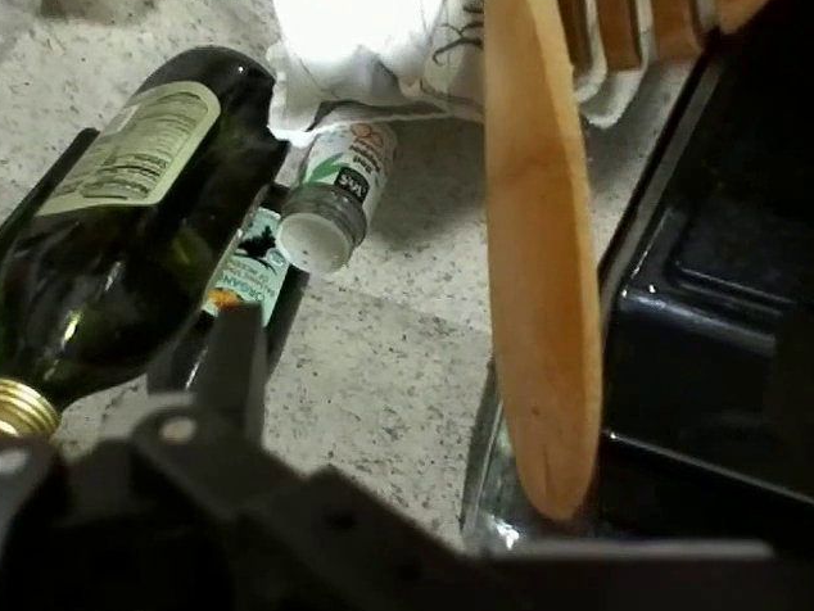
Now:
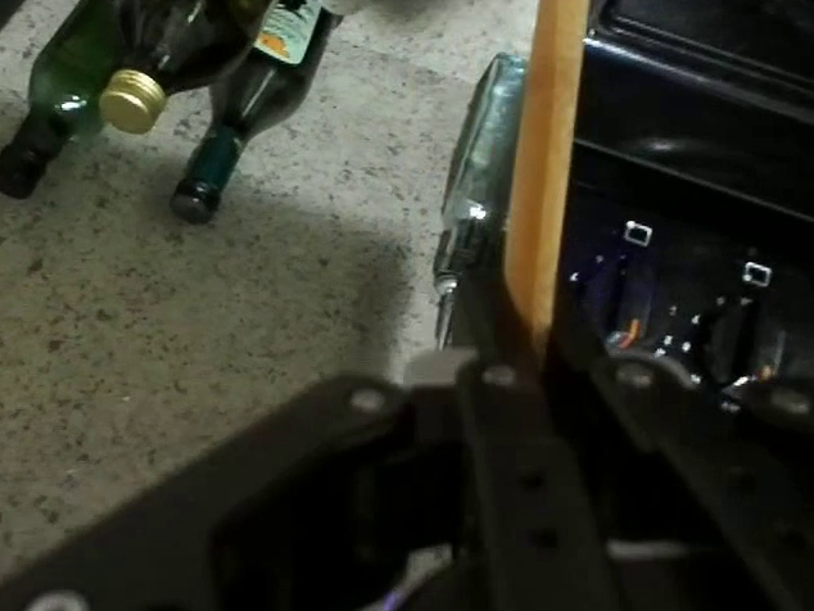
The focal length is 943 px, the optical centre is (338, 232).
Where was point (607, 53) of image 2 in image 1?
[673, 316]
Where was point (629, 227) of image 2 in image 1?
hidden
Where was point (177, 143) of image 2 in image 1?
[105, 433]
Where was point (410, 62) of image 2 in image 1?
[411, 308]
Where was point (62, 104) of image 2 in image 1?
out of view
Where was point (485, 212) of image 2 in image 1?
[520, 537]
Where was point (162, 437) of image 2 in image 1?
out of view
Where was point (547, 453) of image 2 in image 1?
on the gripper
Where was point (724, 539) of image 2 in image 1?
on the gripper
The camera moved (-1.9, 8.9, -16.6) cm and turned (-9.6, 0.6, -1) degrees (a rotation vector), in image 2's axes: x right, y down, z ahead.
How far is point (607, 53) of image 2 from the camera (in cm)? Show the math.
Same point in image 1: (673, 316)
Lens distortion: small
With the camera's turn undone = (673, 316) rotated by (9.6, -0.6, 1) degrees = (661, 163)
Disparity in y = 163 − 53 = 110 px
Pixels from centre = 163 − 232 = -69 px
Depth = (focal length × move down − pixels from centre × move ahead) ÷ disparity = (943 × 8.9 − (-69) × (-16.6)) ÷ 110 = (8392.7 − 1145.4) ÷ 110 = 7247.3 ÷ 110 = 65.9 cm
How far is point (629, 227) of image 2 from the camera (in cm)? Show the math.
Same point in image 1: hidden, so can't triangulate
Depth by eye ≈ 55.7 cm
